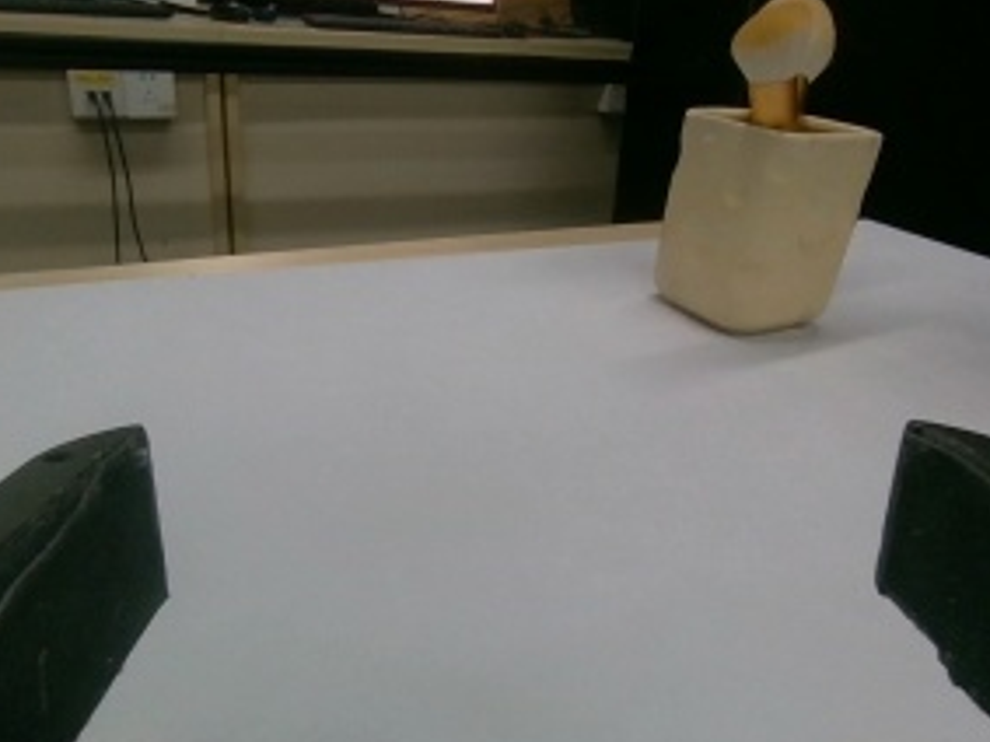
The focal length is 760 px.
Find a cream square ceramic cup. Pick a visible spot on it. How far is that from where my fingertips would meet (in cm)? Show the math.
Where the fingertips would meet: at (510, 453), depth ≈ 11.4 cm
Cream square ceramic cup: at (767, 183), depth ≈ 37.8 cm
Forward = object depth - fingertip depth = 37.8 - 11.4 = 26.4 cm
Right of the fingertips ≈ 15.1 cm
Down from the fingertips ≈ -11.7 cm
Total distance = √(forward² + right² + down²) = √(26.4² + 15.1² + (-11.7)²) = 32.6 cm
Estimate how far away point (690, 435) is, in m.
0.320
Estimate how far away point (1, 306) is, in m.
0.387
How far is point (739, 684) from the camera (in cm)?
20.5
